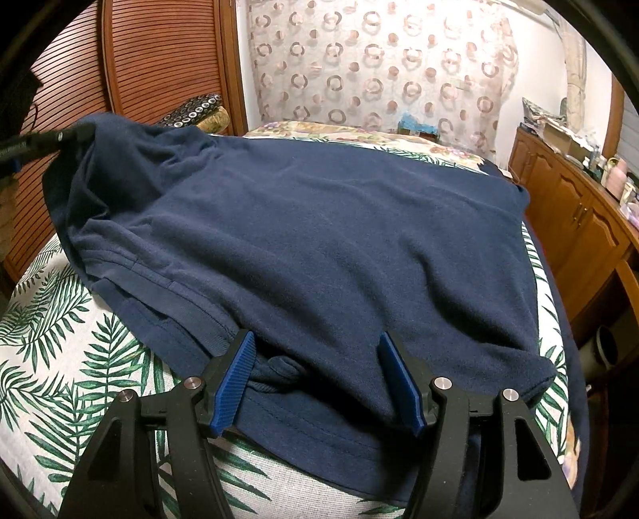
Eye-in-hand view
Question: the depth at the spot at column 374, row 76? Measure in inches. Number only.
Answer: 57.9

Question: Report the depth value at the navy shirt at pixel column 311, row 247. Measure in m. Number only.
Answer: 0.172

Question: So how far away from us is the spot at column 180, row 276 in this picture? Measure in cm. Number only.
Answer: 15.5

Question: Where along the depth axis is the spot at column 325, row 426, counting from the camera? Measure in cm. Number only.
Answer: 11.3

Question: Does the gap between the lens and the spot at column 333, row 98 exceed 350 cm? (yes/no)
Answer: No

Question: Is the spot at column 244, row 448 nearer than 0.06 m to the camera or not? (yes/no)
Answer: No

